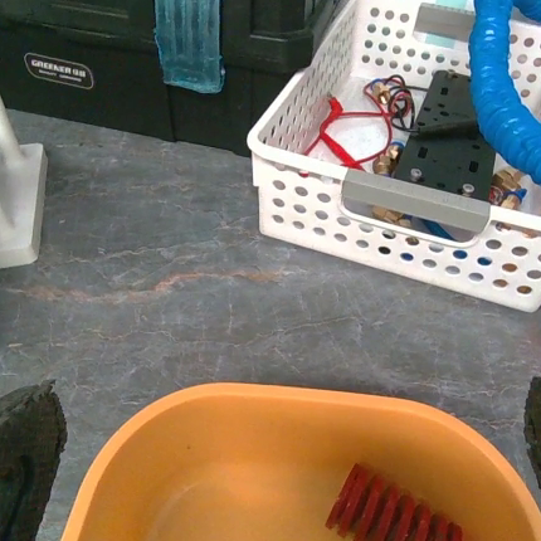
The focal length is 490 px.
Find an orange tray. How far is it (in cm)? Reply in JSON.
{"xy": [191, 440], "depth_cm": 20.7}
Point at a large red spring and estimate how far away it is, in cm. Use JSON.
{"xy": [386, 516], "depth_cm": 19.6}
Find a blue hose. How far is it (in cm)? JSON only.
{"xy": [516, 126], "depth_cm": 27.0}
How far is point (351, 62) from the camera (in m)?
0.502
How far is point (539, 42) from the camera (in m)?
0.439
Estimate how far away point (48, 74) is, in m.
0.394
